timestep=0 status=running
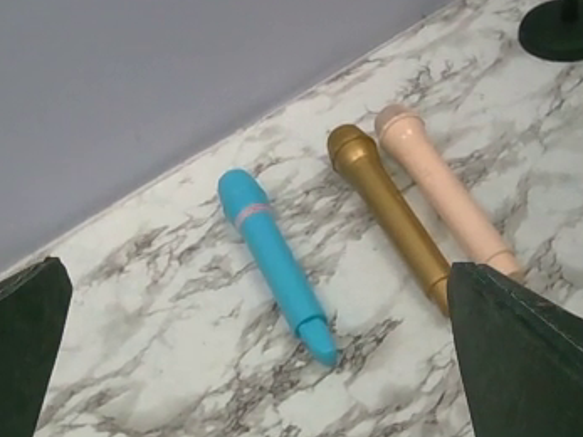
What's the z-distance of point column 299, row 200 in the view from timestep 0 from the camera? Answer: 677 mm.
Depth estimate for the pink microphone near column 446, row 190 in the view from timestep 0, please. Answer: 597 mm.
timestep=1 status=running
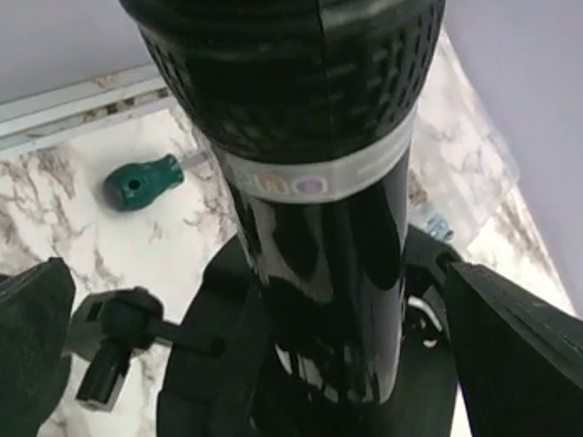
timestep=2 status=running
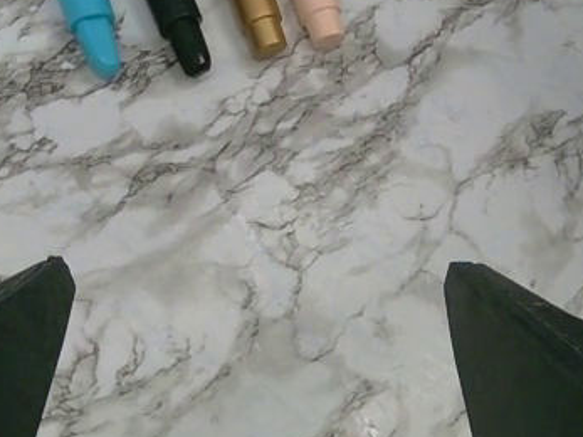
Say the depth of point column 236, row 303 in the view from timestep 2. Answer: 430 mm.
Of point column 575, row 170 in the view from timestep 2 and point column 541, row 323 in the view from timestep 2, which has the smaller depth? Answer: Point column 541, row 323 in the view from timestep 2.
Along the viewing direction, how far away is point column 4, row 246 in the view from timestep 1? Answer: 436 mm.
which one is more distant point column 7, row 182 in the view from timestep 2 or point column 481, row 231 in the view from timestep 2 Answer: Point column 481, row 231 in the view from timestep 2.
